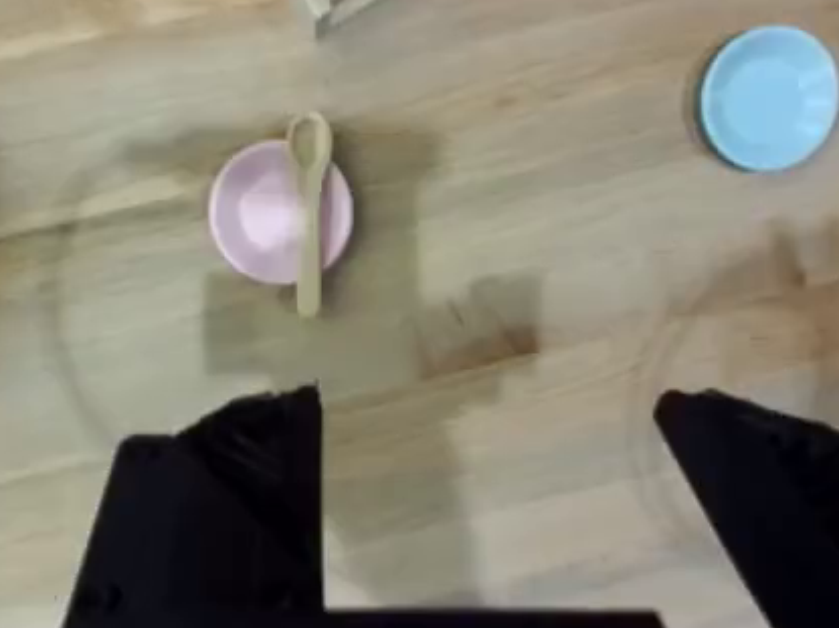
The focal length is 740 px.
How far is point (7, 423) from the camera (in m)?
0.427
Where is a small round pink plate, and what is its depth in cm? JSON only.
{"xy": [255, 211], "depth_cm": 41.1}
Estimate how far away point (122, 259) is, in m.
0.417
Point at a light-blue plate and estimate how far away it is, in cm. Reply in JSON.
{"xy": [771, 81], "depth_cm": 41.9}
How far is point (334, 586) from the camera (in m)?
0.451
